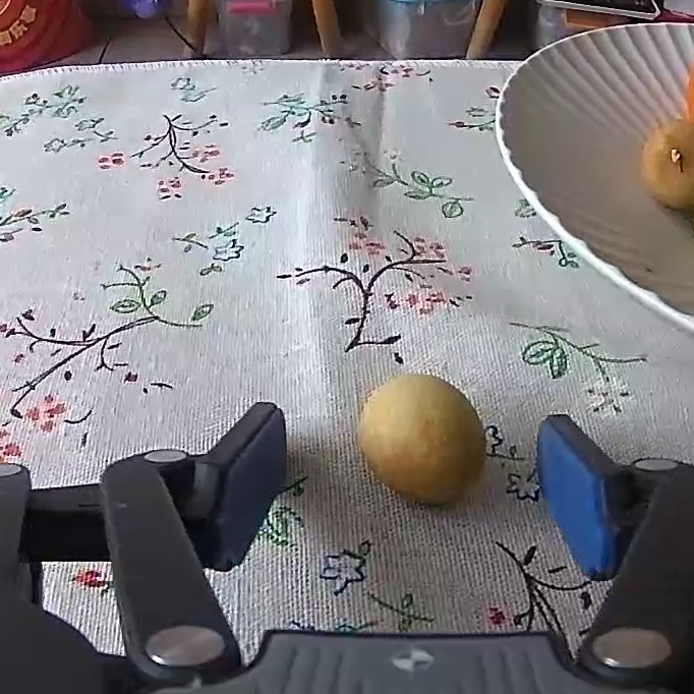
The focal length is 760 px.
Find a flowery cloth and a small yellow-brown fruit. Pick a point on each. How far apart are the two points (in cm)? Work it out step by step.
Flowery cloth: at (78, 248), depth: about 21.6 cm
Small yellow-brown fruit: at (421, 439), depth: about 14.6 cm
Offset across the image: about 11.0 cm
Depth offset = 21.6 - 14.6 = 7.0 cm
Total distance = sqrt(offset across the image^2 + depth offset^2) = sqrt(11.0^2 + 7.0^2) = 13.0 cm
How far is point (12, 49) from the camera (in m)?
1.07
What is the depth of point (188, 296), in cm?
20.1
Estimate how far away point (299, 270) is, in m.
0.21
